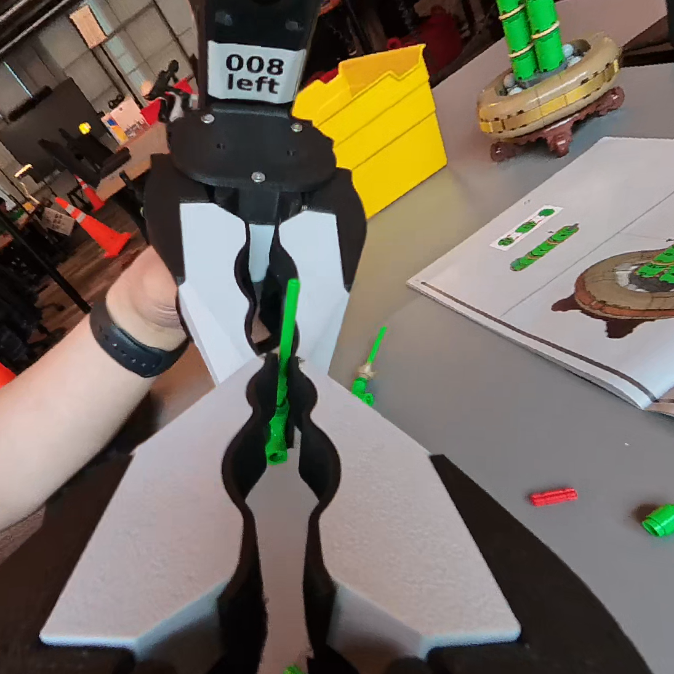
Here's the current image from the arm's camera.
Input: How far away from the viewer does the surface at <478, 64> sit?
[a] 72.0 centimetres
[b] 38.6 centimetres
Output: [a]
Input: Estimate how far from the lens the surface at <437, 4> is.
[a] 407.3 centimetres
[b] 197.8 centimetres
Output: [a]
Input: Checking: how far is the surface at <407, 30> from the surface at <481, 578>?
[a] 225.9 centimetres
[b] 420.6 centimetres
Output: [b]
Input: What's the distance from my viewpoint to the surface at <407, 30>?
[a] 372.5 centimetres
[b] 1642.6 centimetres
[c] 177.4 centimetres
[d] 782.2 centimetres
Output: [a]
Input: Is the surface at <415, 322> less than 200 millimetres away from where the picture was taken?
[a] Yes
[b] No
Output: [b]
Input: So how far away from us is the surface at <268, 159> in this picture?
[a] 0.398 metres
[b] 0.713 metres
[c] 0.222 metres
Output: [c]
